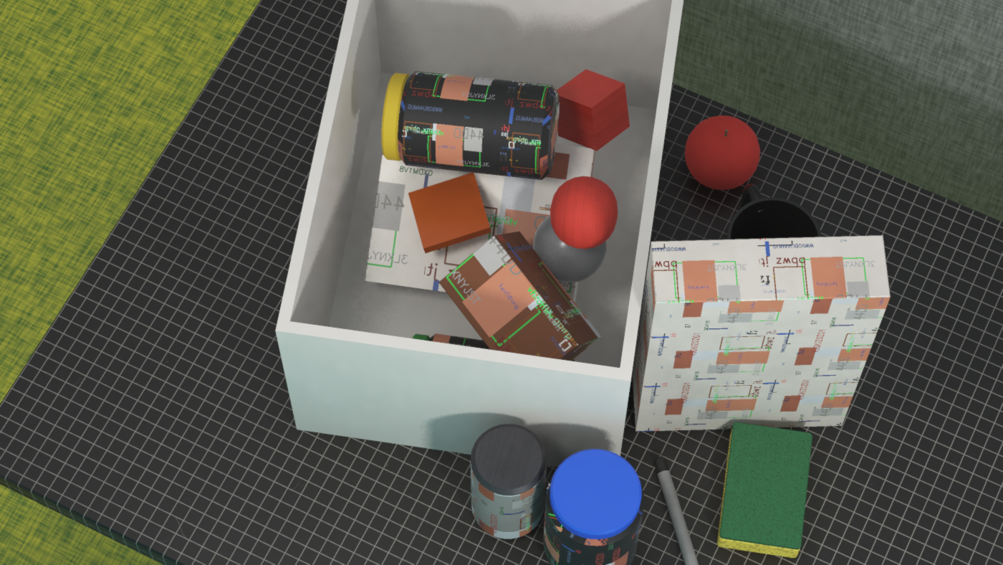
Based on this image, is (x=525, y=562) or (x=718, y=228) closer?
(x=525, y=562)

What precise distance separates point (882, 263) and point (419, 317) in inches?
19.07

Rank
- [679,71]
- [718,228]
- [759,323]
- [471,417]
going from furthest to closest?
1. [679,71]
2. [718,228]
3. [471,417]
4. [759,323]

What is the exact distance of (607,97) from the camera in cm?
200.6

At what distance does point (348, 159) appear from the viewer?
205.8cm

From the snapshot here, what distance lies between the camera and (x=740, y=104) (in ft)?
8.596

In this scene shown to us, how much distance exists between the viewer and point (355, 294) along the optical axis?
209.6cm

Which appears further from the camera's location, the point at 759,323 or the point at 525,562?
the point at 525,562

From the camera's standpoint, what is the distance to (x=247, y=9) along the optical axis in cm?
304.7

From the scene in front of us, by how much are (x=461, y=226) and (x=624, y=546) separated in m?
0.329

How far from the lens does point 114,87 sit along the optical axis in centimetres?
299.2

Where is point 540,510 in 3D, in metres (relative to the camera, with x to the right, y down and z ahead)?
(0.035, 0.204, 1.970)

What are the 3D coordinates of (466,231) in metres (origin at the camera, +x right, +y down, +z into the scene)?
(-0.032, -0.046, 1.994)

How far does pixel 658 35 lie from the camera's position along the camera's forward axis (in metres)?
2.065

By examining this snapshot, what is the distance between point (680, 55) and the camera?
8.500 feet

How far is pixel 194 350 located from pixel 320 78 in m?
0.318

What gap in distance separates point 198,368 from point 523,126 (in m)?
0.396
